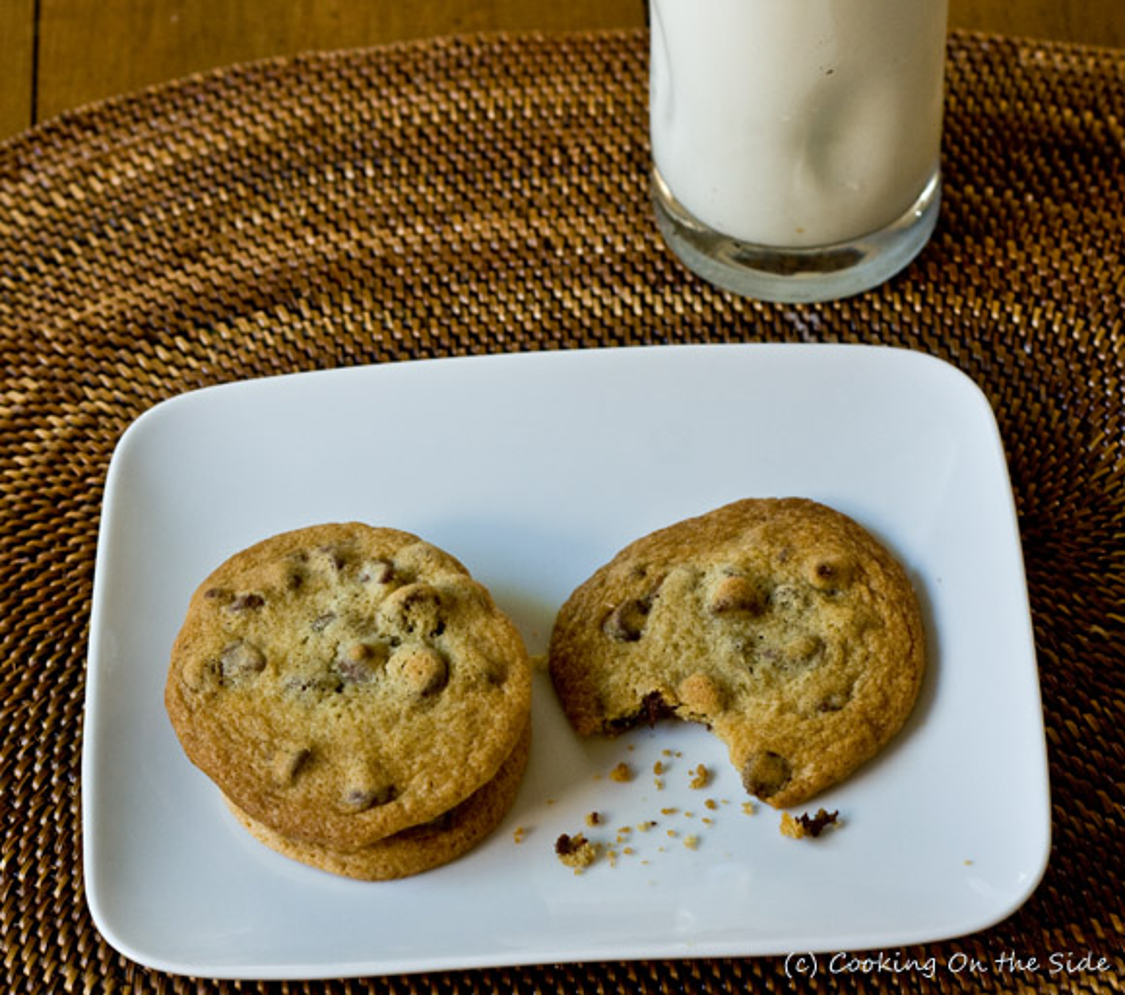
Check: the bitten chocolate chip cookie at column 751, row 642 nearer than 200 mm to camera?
no

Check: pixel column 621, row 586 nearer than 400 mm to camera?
no

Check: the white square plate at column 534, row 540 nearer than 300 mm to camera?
no

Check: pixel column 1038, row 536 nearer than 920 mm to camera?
yes

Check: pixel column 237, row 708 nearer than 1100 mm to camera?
yes

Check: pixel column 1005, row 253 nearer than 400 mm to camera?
no

